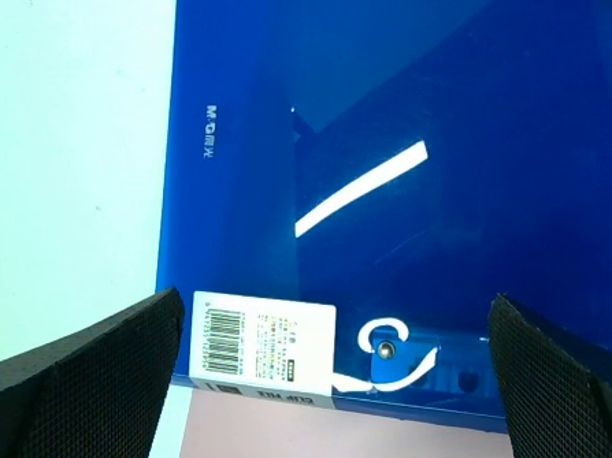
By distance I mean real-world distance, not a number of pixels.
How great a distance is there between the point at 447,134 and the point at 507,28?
5.1 cm

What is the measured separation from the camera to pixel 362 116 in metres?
0.241

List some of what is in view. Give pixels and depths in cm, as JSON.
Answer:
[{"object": "barcode label", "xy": [260, 343], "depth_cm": 25.1}]

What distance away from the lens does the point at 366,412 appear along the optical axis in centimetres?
25.1

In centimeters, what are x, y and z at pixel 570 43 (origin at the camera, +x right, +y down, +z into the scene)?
(11.0, -7.8, 21.4)

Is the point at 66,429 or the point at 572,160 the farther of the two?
the point at 572,160

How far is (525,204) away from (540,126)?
0.033 m

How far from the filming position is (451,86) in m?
0.229

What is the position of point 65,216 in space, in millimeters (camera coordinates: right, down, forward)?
(-127, -6, 296)

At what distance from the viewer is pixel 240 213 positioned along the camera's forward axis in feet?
0.849

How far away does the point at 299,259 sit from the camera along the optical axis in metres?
0.251

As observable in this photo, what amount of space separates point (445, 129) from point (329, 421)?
149mm

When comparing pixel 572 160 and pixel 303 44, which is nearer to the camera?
pixel 572 160

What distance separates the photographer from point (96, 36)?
285 mm

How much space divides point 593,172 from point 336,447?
0.173 metres

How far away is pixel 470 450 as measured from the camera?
0.240m

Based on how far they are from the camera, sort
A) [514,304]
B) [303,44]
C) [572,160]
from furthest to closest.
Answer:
[303,44] → [572,160] → [514,304]

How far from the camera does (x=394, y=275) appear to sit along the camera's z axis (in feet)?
0.781
